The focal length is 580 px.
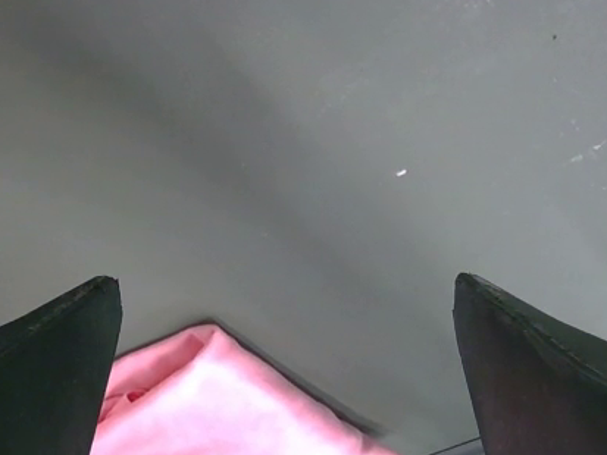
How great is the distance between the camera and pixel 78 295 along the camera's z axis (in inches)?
4.94

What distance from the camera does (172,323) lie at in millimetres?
310

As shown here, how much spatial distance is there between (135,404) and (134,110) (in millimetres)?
184

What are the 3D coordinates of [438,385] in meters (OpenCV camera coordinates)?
(0.082, 0.096, 0.354)

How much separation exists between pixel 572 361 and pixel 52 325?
91mm

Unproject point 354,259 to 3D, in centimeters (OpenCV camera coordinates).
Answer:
(2.4, 1.5, 27.6)

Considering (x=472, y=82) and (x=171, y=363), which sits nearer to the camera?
(x=472, y=82)

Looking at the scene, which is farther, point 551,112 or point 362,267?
point 362,267

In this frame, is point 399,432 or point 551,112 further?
point 399,432

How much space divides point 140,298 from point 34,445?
200 millimetres

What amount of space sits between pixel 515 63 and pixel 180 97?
0.123m

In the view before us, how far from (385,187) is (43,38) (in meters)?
0.145

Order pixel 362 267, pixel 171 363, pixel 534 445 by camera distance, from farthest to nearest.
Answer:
pixel 171 363 > pixel 362 267 > pixel 534 445

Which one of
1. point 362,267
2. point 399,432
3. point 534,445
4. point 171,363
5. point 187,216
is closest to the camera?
point 534,445

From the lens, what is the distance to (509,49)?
0.204 meters

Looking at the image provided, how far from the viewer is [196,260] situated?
0.276 m

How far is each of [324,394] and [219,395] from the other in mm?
77

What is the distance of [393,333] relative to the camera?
1.043 ft

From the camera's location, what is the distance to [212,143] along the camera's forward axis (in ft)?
0.752

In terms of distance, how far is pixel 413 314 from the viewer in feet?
1.003

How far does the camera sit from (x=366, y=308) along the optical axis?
0.992ft

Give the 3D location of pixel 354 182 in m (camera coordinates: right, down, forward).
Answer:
(0.022, -0.019, 0.244)

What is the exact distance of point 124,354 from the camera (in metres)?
0.329
